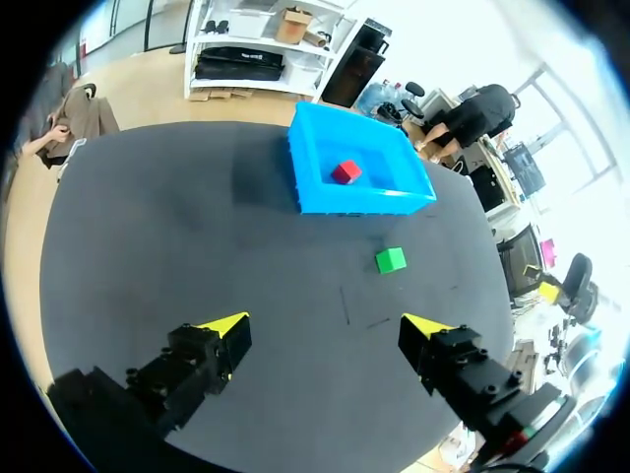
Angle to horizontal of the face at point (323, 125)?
84 deg
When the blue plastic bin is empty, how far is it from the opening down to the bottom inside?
6.8 centimetres
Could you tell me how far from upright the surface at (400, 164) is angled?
2 deg
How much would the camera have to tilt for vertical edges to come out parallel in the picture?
59 deg
